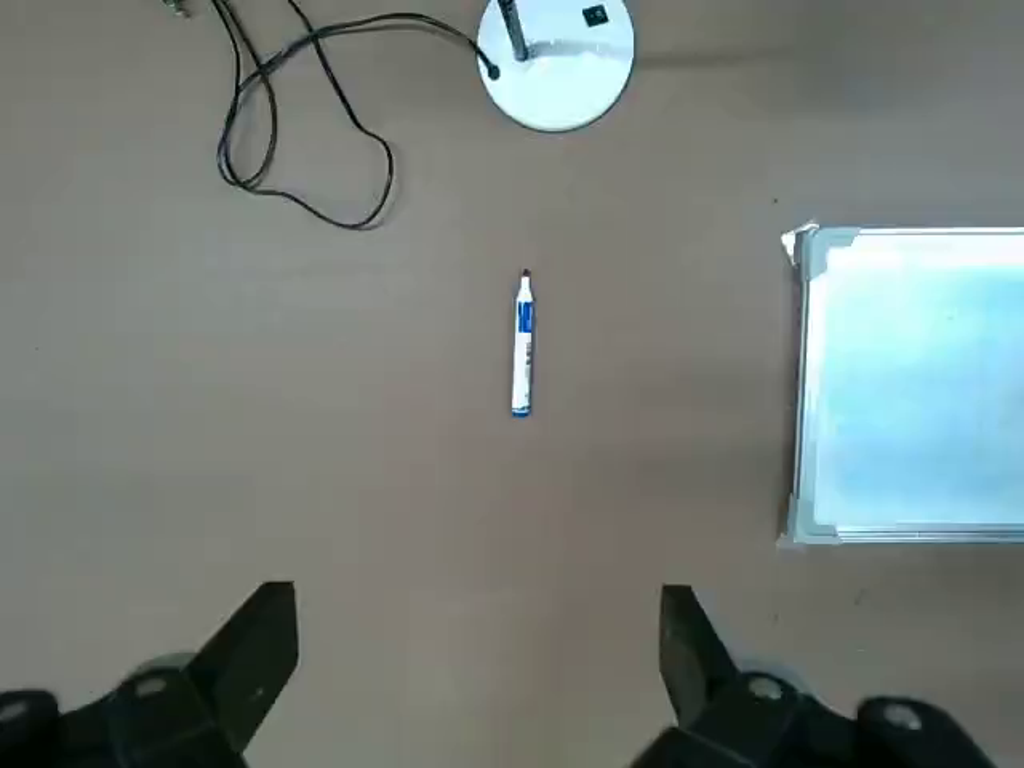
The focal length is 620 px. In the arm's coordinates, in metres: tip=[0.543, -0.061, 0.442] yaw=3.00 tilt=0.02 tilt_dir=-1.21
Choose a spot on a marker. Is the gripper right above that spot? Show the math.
Marker: at (524, 300)
Going straight down, the gripper lands at: (519, 398)
Gap right in the picture ≈ 0.005 m
Gap up in the picture ≈ 0.092 m
Picture right, in the arm's axes = (cos(yaw), sin(yaw)) = (cos(3.00), sin(3.00)) = (-0.990, 0.141)
Picture up, in the arm's axes = (-sin(yaw), cos(yaw)) = (-0.141, -0.990)
Move = gap right × picture right + gap up × picture up = 0.005 × (-0.990, 0.141) + 0.092 × (-0.141, -0.990) = (-0.018, -0.090) m
New position = tip + move = (0.543, -0.061) + (-0.018, -0.090) = (0.525, -0.151) m
Length of the move = √((-0.018)² + (-0.090)²) = 0.092 m
Lined up (within 0.02 m)? 0.092 ≥ 0.02, so no
